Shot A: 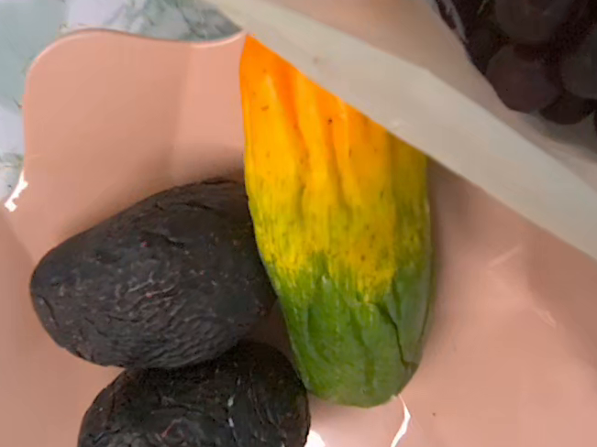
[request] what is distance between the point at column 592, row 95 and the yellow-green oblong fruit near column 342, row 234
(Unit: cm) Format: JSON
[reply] {"result_cm": 6.6}
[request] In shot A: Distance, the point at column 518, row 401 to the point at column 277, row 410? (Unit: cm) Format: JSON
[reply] {"result_cm": 7.2}
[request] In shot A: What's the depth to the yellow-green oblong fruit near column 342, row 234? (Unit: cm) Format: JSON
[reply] {"result_cm": 15.5}
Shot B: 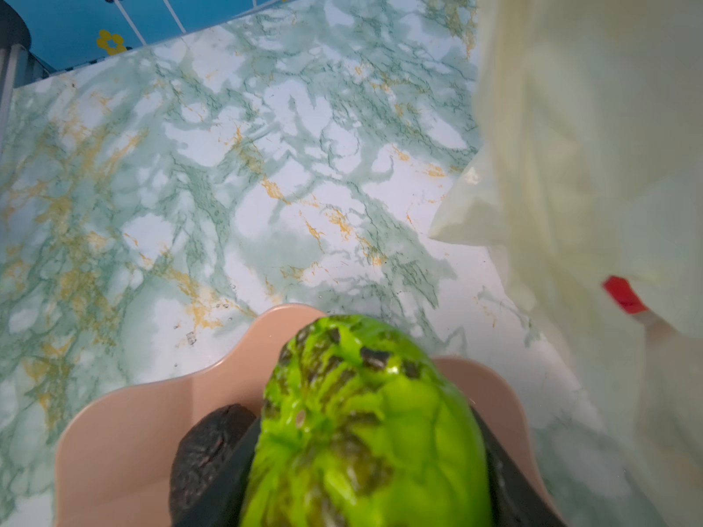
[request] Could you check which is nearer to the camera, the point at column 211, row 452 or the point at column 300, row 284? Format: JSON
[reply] {"result": "point at column 211, row 452"}
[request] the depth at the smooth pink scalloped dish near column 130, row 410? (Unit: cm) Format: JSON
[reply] {"result_cm": 14.0}
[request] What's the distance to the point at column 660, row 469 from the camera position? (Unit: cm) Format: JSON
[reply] {"result_cm": 15.9}
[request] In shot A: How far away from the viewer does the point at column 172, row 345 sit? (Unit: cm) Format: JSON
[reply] {"result_cm": 18.6}
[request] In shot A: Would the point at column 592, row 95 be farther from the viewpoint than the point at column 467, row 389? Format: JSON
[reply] {"result": false}
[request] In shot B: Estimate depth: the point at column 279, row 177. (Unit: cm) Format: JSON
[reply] {"result_cm": 26.4}
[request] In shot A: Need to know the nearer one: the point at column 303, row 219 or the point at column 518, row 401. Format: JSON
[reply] {"result": "point at column 303, row 219"}
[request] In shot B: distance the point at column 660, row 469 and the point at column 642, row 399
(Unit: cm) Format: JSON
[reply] {"result_cm": 3.3}
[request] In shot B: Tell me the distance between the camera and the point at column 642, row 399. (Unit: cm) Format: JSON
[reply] {"result_cm": 17.2}
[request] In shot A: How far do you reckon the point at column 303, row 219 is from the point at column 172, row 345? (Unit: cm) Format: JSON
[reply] {"result_cm": 6.2}
